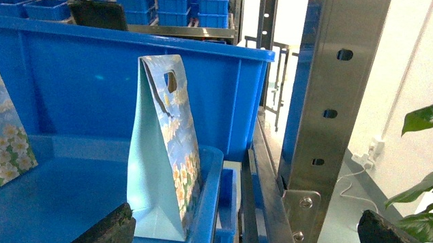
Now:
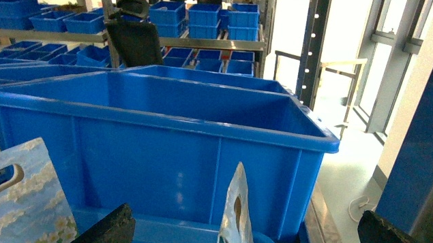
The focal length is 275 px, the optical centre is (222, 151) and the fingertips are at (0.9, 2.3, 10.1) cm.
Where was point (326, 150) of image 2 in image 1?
[263, 59]
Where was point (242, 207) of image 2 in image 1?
[179, 87]
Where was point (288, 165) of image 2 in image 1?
[231, 77]
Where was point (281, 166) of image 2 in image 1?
[225, 79]
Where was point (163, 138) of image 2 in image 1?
[114, 54]
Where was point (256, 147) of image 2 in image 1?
[201, 61]
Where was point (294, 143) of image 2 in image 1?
[234, 52]
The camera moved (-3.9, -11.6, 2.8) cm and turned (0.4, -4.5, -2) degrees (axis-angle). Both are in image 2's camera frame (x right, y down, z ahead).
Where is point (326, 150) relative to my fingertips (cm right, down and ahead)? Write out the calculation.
Match in image 1: (263, 59)
Lens distortion: small
Without the rotation = (263, 59) rotated by (-0.4, 4.5, 2) degrees = (288, 62)
Disparity in y = 62 - 150 = -88 px
Pixels from centre = 62 - 151 = -89 px
Depth = (focal length · move down - pixels from centre · move ahead) / disparity = (275 · (-11.6) - (-89) · 2.8) / (-88) = (-3190 - (-249.2)) / (-88) = -2940.8 / (-88) = 33.4 cm
Right of the camera = (x - centre x) · depth / focal length = (326 - 222) · 33.4 / 275 = 12.6 cm
Down from the camera = (y - centre y) · depth / focal length = (150 - 151) · 33.4 / 275 = -0.1 cm
From the fingertips = (right, down, depth) - fingertips = (12.6, -0.1, 33.4) - (0.9, 2.3, 10.1) = (11.7, -2.4, 23.3) cm
Between the fingers? no
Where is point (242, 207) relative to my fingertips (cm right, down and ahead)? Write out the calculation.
Match in image 1: (179, 87)
Lens distortion: small
Without the rotation = (179, 87) rotated by (-0.4, 4.5, 2) degrees = (203, 89)
Disparity in y = 89 - 207 = -118 px
Pixels from centre = 89 - 151 = -62 px
Depth = (focal length · move down - pixels from centre · move ahead) / disparity = (275 · (-11.6) - (-62) · 2.8) / (-118) = (-3190 - (-173.6)) / (-118) = -3016.4 / (-118) = 25.6 cm
Right of the camera = (x - centre x) · depth / focal length = (242 - 222) · 25.6 / 275 = 1.9 cm
Down from the camera = (y - centre y) · depth / focal length = (207 - 151) · 25.6 / 275 = 5.2 cm
From the fingertips = (right, down, depth) - fingertips = (1.9, 5.2, 25.6) - (0.9, 2.3, 10.1) = (1.0, 2.9, 15.5) cm
Between the fingers? no
